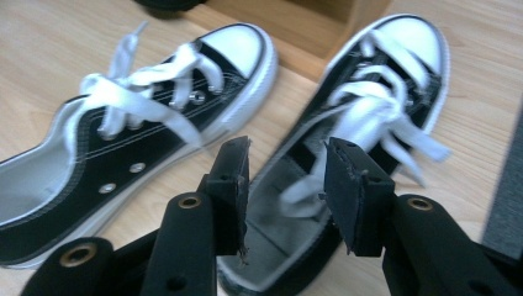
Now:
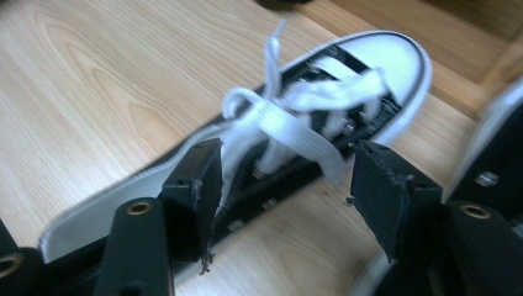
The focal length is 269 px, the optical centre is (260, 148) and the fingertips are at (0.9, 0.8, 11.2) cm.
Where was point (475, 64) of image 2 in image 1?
[323, 44]
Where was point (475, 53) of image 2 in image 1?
[323, 36]
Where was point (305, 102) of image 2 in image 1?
[144, 78]
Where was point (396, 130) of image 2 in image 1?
[247, 97]
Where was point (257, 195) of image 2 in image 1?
[115, 156]
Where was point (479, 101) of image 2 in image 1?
[322, 71]
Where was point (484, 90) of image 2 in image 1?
[325, 62]
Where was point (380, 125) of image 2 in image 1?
[230, 94]
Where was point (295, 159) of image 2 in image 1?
[143, 123]
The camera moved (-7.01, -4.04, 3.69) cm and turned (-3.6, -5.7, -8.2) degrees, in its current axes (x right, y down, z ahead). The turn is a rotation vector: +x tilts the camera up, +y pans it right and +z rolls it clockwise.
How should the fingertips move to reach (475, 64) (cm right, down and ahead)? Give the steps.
Same point in image 1: (323, 44)
Lens distortion: small
Corrected for the turn = (323, 44) rotated by (3.6, 5.7, 8.2) degrees = (371, 33)
Disparity in x = 371 - 475 = -104 px
Pixels from centre = 371 - 260 = 111 px
Depth = (focal length · move right - pixels from centre · move ahead) / disparity = (269 · (-7.01) - 111 · 3.69) / (-104) = (-1885.69 - 409.59) / (-104) = -2295.28 / (-104) = 22.1 cm
Right of the camera ≈ 17.9 cm
Down from the camera ≈ -7.0 cm
Offset = (right, down, depth) - fingertips = (17.9, -7.0, 22.1) - (0.9, 0.8, 11.2) = (17.0, -7.8, 10.9) cm
If I closed now, would that point be between the fingertips? no
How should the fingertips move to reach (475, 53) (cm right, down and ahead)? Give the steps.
Same point in image 1: (323, 36)
Lens distortion: small
Corrected for the turn = (323, 36) rotated by (3.6, 5.7, 8.2) degrees = (372, 24)
Disparity in x = 372 - 475 = -103 px
Pixels from centre = 372 - 260 = 112 px
Depth = (focal length · move right - pixels from centre · move ahead) / disparity = (269 · (-7.01) - 112 · 3.69) / (-103) = (-1885.69 - 413.28) / (-103) = -2298.97 / (-103) = 22.3 cm
Right of the camera ≈ 18.1 cm
Down from the camera ≈ -8.0 cm
Offset = (right, down, depth) - fingertips = (18.1, -8.0, 22.3) - (0.9, 0.8, 11.2) = (17.2, -8.8, 11.1) cm
If I closed now, would that point be between the fingertips? no
